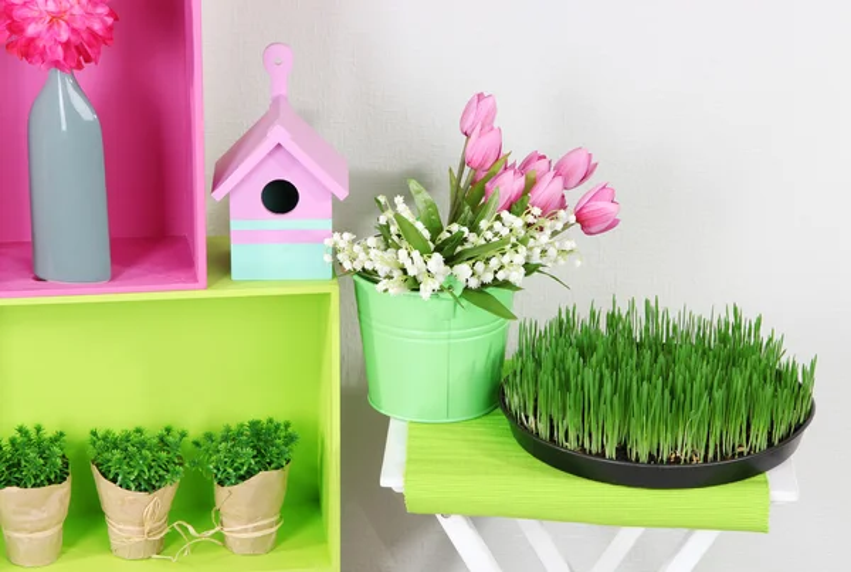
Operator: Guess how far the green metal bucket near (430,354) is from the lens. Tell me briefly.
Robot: 5.9 ft from the camera.
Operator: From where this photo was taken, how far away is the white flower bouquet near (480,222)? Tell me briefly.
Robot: Estimated at 5.8 ft.
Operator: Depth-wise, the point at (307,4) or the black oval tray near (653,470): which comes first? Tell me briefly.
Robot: The black oval tray near (653,470) is the nearer one.
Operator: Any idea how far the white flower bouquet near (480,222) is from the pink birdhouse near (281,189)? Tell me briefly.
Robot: They're about 0.9 ft apart.
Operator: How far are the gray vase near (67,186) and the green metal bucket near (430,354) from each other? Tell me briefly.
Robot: It's about 1.4 ft.
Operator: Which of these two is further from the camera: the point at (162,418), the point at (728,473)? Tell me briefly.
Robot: The point at (162,418) is deeper.
